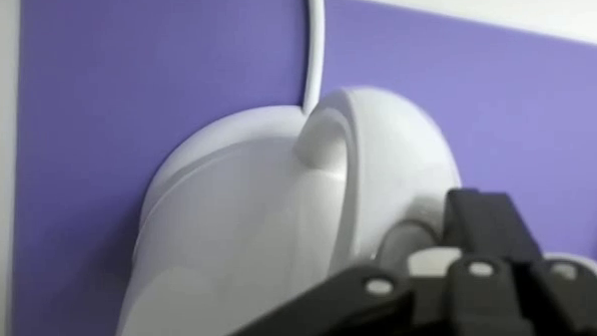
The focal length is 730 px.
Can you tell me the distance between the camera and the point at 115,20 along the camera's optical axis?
0.308m

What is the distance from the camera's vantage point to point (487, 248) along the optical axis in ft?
0.443

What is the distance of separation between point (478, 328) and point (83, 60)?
252 millimetres

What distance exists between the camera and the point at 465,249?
0.138 metres

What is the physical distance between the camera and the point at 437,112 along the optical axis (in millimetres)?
331

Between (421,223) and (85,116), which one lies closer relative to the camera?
(421,223)

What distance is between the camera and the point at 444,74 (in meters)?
0.323

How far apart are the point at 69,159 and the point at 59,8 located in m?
0.069

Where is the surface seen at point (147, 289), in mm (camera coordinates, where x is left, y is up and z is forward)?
(53, -43, 264)

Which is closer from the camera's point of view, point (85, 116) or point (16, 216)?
point (85, 116)

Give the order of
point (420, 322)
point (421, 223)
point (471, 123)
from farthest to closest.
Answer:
point (471, 123), point (421, 223), point (420, 322)

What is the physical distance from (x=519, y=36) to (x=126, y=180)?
188 millimetres

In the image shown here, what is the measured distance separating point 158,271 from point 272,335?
169mm

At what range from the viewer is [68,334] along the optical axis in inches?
15.05

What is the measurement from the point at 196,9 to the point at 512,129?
152 millimetres

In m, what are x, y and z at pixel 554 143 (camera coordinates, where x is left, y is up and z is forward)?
(-0.122, 0.011, 0.341)

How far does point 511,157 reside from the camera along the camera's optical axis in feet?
1.128

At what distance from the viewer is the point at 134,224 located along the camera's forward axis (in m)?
0.353

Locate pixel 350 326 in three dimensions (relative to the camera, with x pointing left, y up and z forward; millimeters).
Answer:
(-8, -24, 110)

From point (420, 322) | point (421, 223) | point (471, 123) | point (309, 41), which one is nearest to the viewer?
point (420, 322)

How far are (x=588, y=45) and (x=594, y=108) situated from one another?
0.032 metres

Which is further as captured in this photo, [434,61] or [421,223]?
[434,61]

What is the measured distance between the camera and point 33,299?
37.2 centimetres
